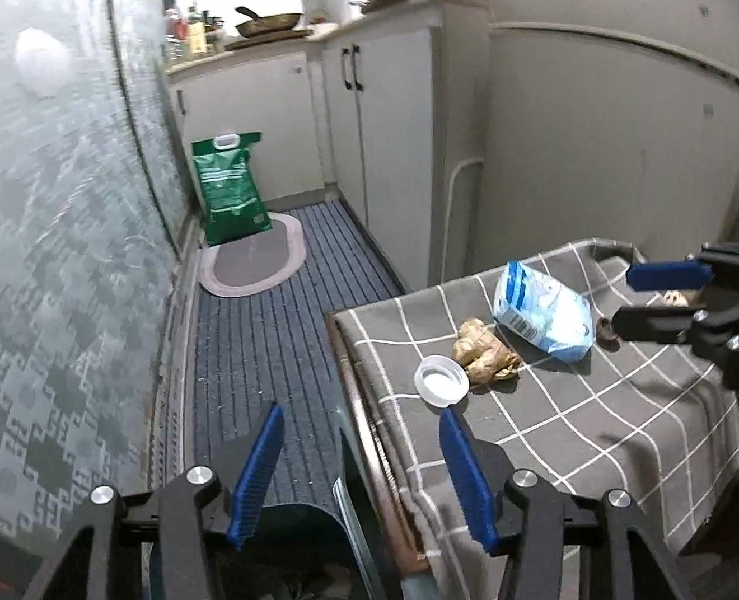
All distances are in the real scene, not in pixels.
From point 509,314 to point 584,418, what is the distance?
83 mm

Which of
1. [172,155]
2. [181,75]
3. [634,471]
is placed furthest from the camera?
[172,155]

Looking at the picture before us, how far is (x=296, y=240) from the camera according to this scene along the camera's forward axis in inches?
48.74

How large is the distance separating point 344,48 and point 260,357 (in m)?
0.869

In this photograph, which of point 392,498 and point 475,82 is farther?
point 475,82

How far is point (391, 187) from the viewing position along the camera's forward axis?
0.806 metres

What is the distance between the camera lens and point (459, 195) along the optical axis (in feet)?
1.937

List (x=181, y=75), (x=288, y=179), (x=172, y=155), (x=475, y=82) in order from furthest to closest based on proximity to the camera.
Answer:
1. (x=288, y=179)
2. (x=172, y=155)
3. (x=181, y=75)
4. (x=475, y=82)

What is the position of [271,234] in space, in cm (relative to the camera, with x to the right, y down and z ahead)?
(-37.8, -25.7, 128.6)

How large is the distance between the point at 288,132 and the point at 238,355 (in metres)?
0.914

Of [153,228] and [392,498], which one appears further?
[153,228]

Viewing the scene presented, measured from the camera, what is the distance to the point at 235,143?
116.3 centimetres

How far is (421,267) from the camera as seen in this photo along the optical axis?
2.461ft

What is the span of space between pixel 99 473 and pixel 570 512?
1.686 ft

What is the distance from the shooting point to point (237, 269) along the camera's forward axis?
1113mm

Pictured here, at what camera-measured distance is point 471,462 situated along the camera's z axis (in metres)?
0.085

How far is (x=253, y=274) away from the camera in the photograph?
108.6 cm

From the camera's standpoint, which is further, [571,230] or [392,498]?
[571,230]

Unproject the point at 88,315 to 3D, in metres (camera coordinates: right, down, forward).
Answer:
(-0.436, 0.016, 0.403)

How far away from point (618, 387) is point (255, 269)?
1093mm

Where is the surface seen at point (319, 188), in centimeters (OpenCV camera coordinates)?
(-21.6, -48.8, 144.2)

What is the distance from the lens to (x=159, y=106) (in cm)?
97.8

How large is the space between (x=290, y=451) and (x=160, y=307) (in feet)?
1.532
